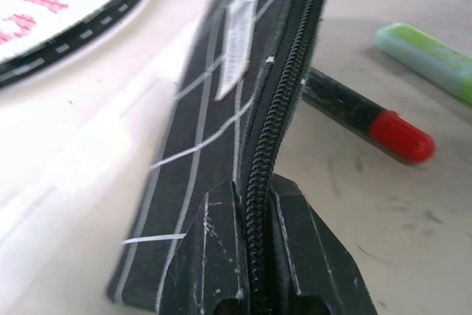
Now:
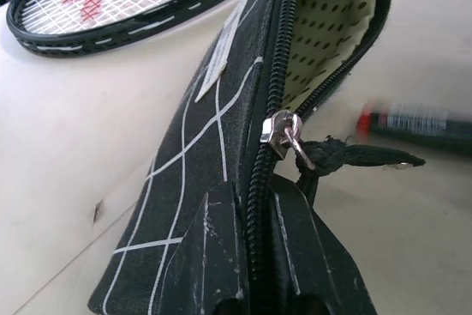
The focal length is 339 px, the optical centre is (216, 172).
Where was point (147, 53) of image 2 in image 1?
[18, 96]
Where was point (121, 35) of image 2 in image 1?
out of view
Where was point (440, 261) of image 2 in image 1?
hidden
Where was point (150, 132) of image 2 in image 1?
[20, 168]
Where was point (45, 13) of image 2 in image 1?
out of view
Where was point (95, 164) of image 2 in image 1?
out of view
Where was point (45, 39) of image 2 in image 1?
out of view
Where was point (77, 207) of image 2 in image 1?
out of view
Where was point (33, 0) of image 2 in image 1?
out of view
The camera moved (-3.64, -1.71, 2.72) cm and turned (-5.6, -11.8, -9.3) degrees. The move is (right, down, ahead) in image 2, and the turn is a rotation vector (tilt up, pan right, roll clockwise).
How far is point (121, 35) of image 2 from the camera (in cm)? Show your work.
Same point in image 1: out of view, so can't triangulate
Estimated depth ~ 27.5 cm
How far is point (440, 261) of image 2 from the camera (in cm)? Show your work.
Same point in image 1: hidden, so can't triangulate
Estimated depth ~ 13.0 cm
